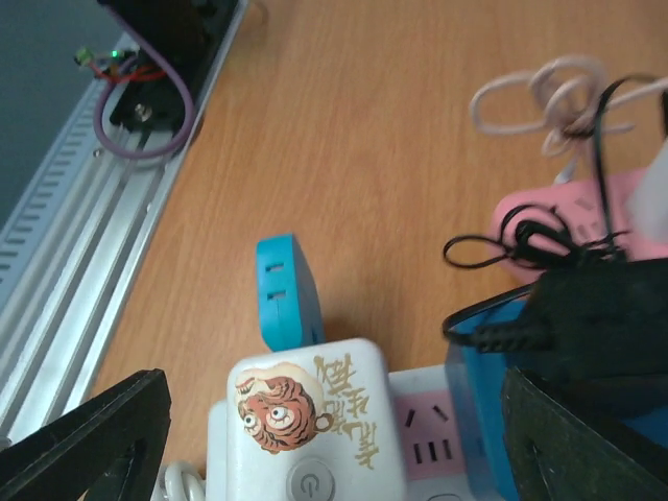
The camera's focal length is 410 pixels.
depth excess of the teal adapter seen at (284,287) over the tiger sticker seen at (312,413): 3.1 centimetres
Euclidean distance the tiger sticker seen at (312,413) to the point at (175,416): 13.4 centimetres
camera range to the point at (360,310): 24.3 centimetres
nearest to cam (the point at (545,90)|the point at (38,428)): The point at (545,90)
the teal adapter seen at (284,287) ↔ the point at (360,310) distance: 8.9 centimetres
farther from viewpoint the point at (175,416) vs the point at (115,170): The point at (115,170)
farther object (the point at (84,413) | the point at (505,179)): The point at (505,179)
